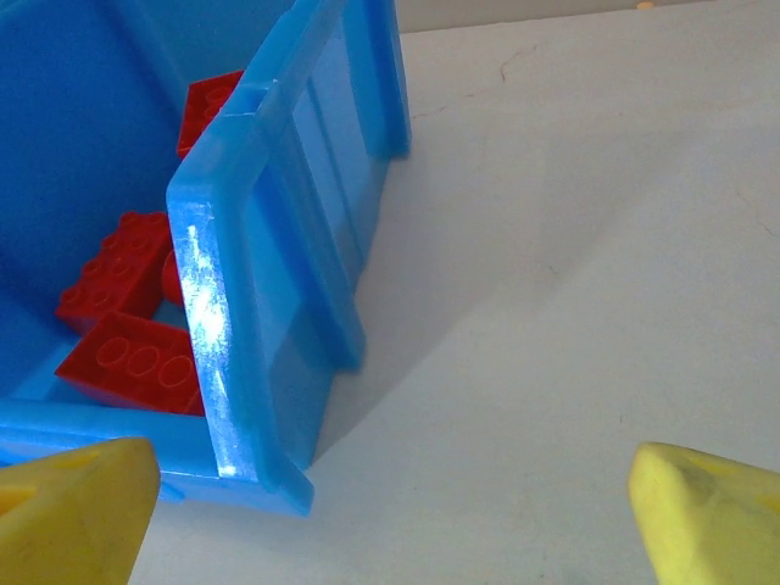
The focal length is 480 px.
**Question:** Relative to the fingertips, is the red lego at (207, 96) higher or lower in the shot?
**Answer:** Higher.

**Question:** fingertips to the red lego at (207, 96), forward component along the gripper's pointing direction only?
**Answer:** About 18.3cm.

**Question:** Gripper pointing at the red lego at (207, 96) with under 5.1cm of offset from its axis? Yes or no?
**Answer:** No

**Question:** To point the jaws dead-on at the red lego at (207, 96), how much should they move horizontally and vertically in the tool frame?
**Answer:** 9.2cm to the left and 5.3cm up.

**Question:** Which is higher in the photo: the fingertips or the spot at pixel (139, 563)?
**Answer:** The fingertips.

